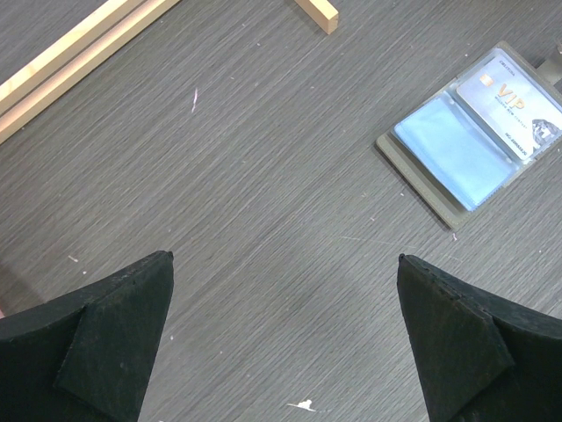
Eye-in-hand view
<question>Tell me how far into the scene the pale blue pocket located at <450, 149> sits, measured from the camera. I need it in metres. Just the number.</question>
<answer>0.319</answer>
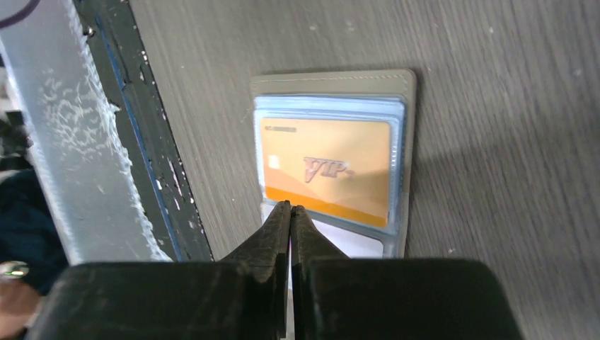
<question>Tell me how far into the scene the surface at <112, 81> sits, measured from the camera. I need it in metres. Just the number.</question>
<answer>0.325</answer>
